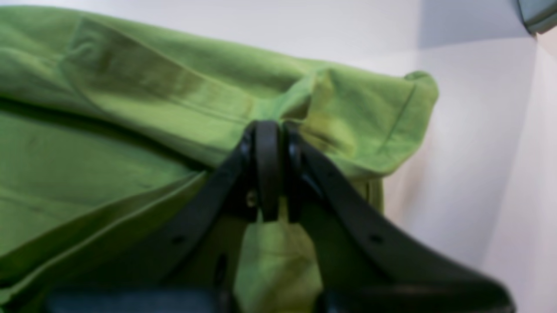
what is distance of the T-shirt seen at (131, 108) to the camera 123 mm.
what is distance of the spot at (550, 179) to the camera 205 mm.
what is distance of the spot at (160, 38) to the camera 131 mm.
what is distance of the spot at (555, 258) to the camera 189 mm.
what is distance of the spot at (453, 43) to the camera 210 mm.
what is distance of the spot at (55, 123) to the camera 122 mm.
